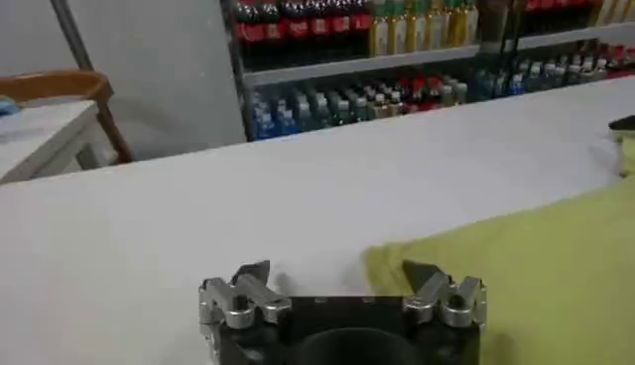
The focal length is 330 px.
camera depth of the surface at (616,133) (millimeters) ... 383
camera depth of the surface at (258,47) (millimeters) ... 1075
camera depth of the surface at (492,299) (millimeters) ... 203
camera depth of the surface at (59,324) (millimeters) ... 213
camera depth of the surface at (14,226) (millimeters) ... 314
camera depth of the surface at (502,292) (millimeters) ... 207
